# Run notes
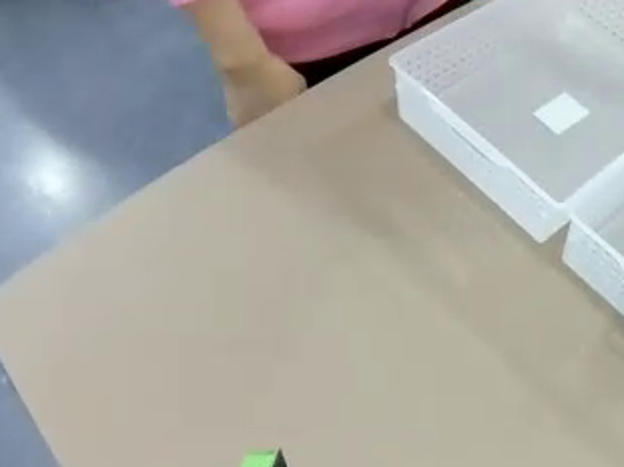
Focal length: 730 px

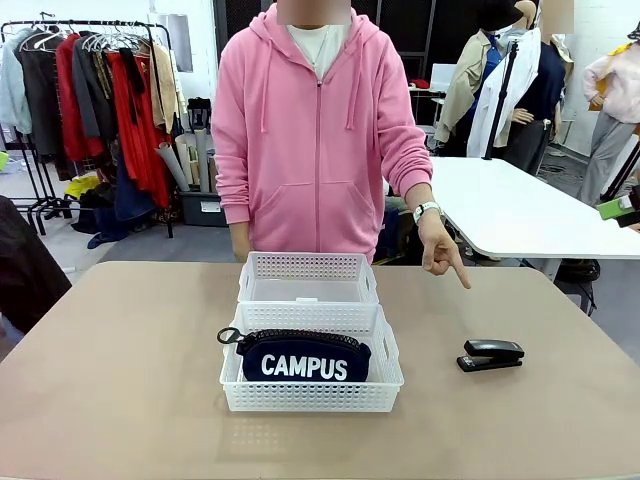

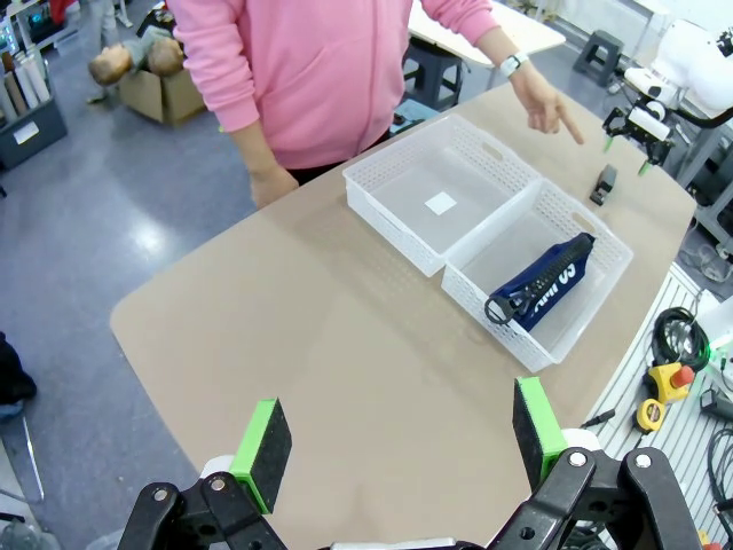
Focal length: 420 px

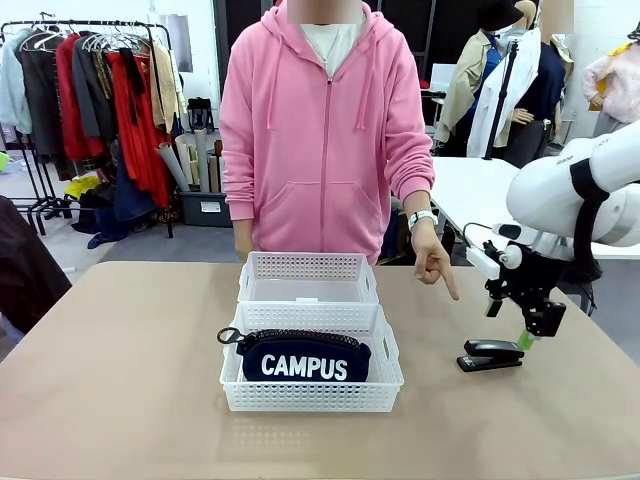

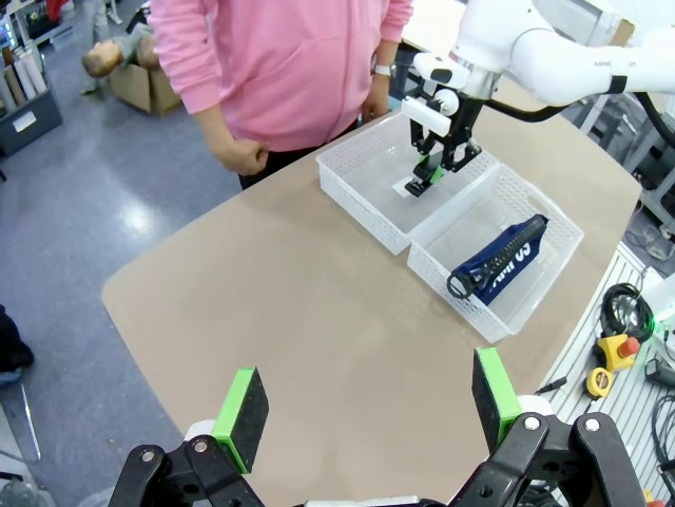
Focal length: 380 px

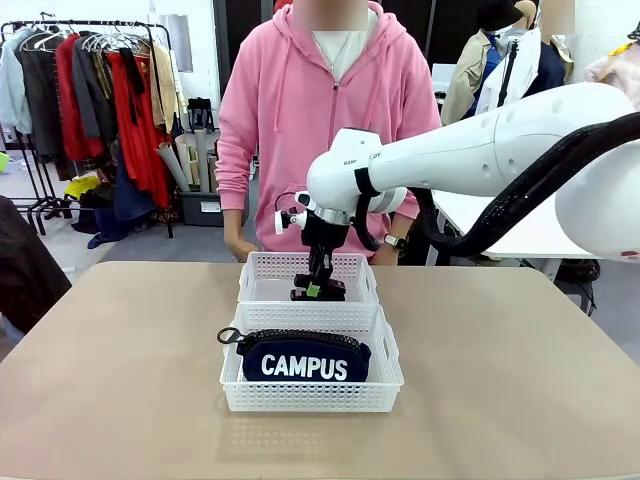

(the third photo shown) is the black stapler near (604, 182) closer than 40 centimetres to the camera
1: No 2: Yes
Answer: 1
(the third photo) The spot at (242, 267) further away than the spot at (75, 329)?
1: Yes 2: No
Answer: 2
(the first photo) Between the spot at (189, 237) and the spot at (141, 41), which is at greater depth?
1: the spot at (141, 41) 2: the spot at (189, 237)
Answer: 1
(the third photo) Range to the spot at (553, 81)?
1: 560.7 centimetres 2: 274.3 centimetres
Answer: 2
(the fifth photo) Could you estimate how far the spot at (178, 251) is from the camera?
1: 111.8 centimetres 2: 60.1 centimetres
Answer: 2
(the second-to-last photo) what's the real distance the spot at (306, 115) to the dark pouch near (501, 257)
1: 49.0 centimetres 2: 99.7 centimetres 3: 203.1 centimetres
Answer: 1
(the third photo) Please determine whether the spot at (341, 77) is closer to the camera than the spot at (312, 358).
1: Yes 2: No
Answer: 2
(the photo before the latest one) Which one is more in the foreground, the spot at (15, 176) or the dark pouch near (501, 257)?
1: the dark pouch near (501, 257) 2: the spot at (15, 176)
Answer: 1
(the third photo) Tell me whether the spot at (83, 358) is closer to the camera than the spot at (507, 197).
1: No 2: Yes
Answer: 1
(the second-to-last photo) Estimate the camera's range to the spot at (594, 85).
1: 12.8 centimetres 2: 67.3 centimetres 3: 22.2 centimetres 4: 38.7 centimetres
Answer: 4
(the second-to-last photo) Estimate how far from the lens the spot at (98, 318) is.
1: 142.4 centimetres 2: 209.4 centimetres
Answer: 1
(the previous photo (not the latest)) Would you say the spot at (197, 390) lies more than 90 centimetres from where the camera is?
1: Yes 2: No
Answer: 2
